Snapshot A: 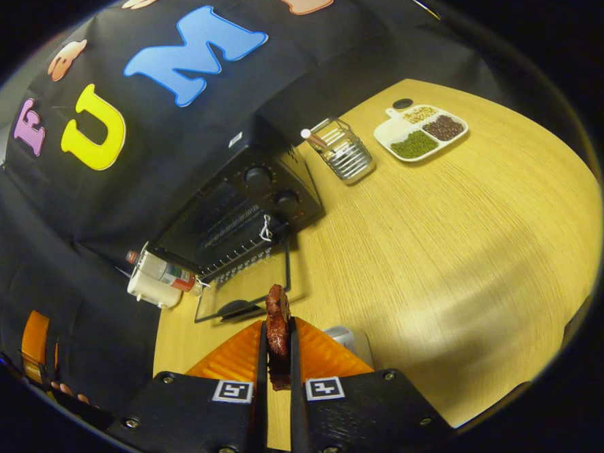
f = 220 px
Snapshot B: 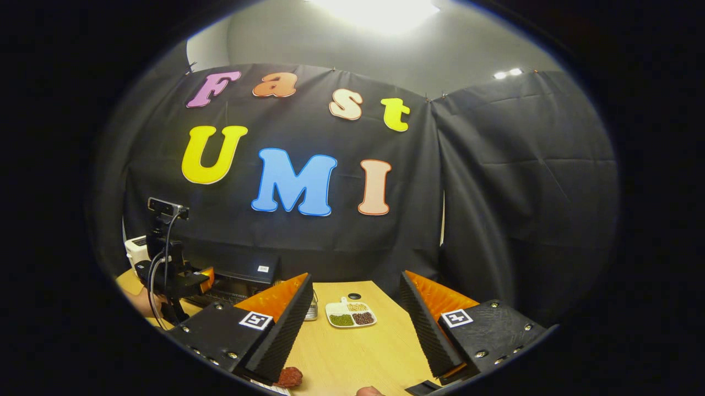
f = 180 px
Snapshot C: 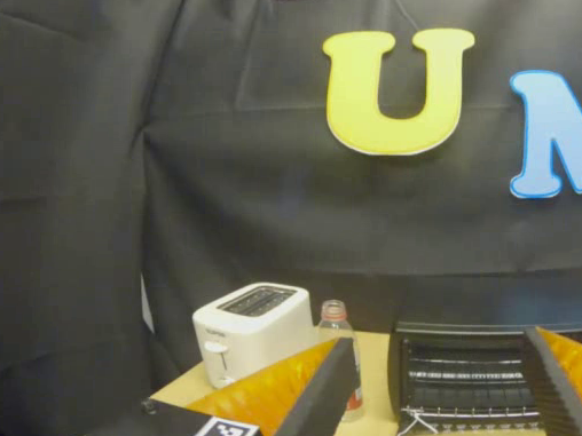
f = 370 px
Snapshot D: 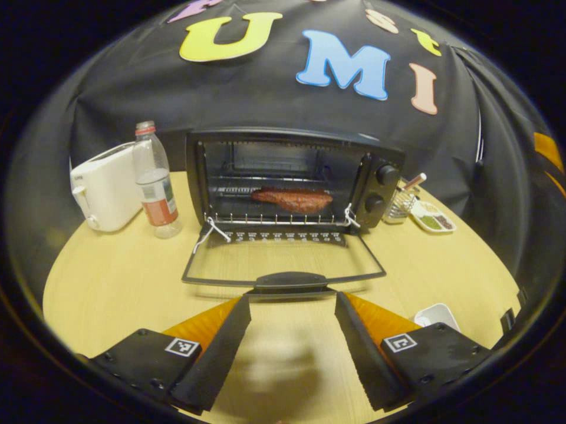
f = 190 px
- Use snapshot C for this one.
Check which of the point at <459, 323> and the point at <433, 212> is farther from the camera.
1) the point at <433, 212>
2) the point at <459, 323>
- 1) the point at <433, 212>
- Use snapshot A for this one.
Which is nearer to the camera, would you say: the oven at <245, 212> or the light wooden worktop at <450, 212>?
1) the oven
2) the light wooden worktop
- 2) the light wooden worktop
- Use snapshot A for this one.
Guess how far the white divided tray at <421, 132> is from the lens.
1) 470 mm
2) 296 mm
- 2) 296 mm
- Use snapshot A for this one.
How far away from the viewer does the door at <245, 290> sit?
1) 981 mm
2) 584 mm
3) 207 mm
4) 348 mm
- 4) 348 mm
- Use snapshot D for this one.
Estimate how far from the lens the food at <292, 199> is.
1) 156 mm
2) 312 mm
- 2) 312 mm
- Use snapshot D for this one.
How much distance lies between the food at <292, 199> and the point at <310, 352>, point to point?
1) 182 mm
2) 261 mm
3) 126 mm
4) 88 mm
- 2) 261 mm
